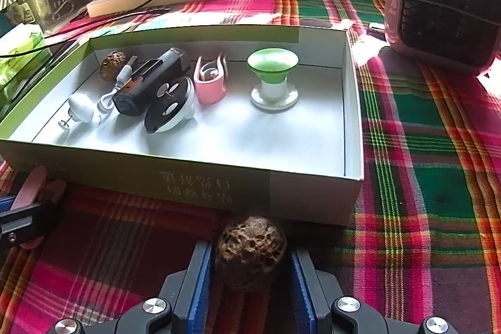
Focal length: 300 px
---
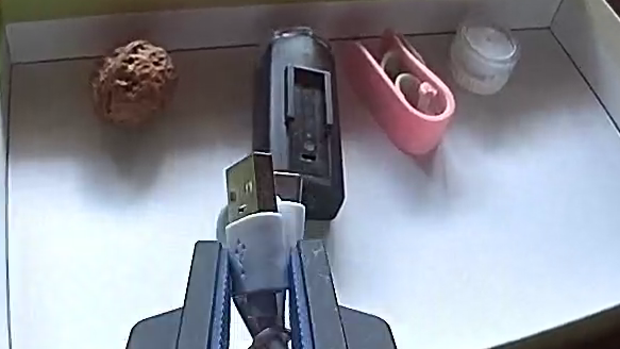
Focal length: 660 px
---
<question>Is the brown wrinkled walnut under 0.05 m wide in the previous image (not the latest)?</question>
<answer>Yes</answer>
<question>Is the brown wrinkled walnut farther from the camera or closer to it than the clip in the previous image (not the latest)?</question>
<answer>Closer</answer>
